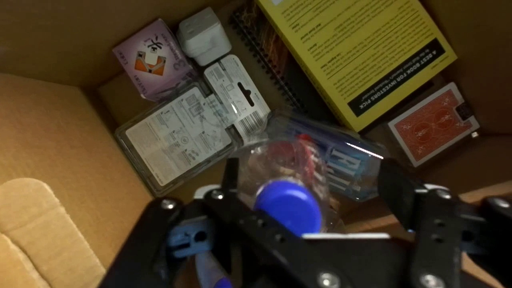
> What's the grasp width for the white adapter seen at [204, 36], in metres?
Approximately 0.05 metres
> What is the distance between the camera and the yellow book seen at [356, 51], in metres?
Approximately 0.33 metres
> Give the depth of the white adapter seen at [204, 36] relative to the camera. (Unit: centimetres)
Approximately 31 centimetres
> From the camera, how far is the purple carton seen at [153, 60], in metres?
Approximately 0.31 metres
